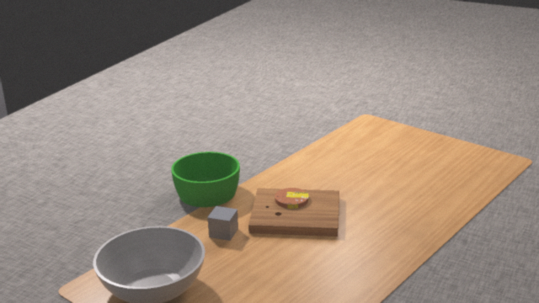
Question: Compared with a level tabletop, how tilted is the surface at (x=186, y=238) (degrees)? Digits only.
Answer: 75

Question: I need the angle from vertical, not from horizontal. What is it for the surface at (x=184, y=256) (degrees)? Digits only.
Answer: 35

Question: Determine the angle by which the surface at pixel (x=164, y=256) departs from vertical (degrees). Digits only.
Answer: 43

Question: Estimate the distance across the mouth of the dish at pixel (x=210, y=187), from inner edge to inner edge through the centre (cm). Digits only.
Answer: 8.7

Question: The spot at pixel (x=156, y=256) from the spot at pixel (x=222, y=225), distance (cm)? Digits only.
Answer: 9.2

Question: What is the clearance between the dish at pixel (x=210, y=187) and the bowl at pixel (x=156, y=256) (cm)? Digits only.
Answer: 11.4

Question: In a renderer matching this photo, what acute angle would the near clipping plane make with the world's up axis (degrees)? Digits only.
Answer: 26

